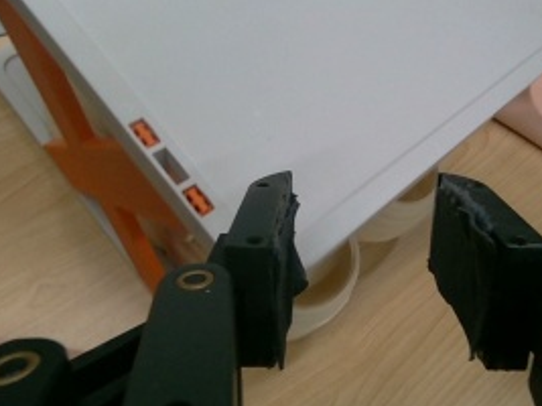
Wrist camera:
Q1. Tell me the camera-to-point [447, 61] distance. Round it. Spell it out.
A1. Eighteen centimetres

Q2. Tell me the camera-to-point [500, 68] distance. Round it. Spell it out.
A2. Nineteen centimetres

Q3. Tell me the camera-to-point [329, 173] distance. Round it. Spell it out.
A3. Fifteen centimetres

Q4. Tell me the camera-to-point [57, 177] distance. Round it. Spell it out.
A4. Thirty-one centimetres

